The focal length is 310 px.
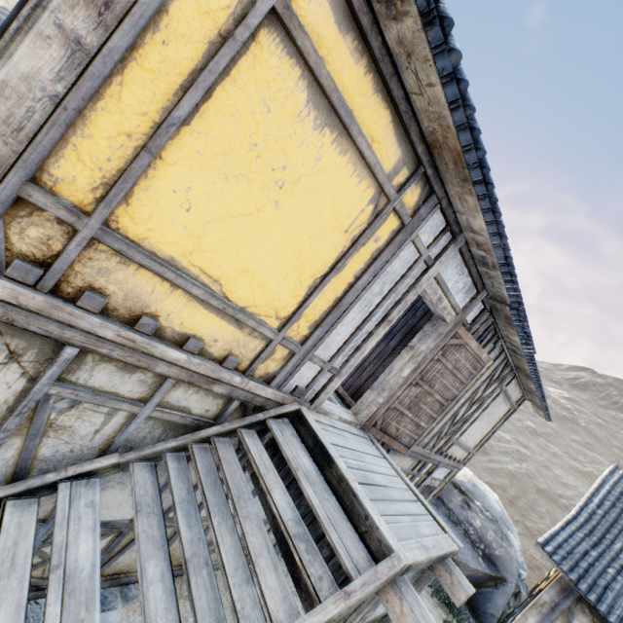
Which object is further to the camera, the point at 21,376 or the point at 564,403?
the point at 564,403

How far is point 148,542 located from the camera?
7.41 ft

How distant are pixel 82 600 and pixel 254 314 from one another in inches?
86.9

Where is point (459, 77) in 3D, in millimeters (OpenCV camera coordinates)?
(968, -1527, 2031)

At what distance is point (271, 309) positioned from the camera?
296 centimetres

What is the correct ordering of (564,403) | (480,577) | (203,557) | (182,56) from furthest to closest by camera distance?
(564,403)
(480,577)
(203,557)
(182,56)

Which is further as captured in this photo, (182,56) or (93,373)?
(93,373)

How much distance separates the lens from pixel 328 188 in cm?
265

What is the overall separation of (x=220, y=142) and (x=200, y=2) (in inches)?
26.7

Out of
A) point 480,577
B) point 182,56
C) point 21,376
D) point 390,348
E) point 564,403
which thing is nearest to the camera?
point 182,56

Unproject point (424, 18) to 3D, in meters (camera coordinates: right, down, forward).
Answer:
(0.66, -1.69, 1.80)

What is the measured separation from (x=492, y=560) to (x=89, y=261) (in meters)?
12.5

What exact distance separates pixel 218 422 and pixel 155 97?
280 centimetres

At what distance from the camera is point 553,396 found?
2832 inches

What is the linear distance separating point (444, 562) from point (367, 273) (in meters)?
3.25

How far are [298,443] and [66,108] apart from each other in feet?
10.4

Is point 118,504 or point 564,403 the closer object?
point 118,504

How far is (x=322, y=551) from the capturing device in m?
2.83

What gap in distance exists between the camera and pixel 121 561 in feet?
11.8

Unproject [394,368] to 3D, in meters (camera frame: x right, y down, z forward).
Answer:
(1.33, 0.91, 4.97)

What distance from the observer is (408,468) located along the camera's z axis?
7094mm

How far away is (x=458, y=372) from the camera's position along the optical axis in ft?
16.6

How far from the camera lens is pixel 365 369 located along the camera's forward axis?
6.06 m
